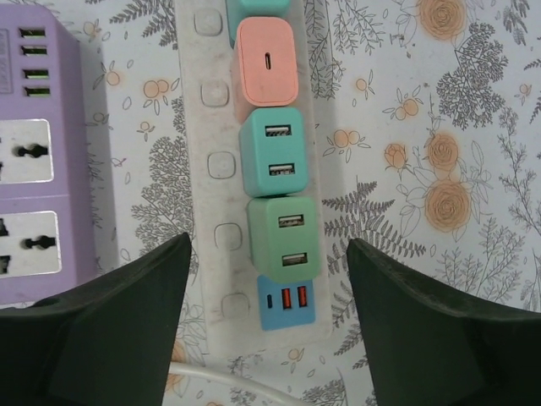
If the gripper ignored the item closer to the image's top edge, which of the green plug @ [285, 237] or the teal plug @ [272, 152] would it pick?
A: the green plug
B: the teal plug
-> A: the green plug
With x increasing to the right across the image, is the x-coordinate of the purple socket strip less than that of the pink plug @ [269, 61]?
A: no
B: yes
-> B: yes
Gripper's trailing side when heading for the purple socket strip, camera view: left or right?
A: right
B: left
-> A: right
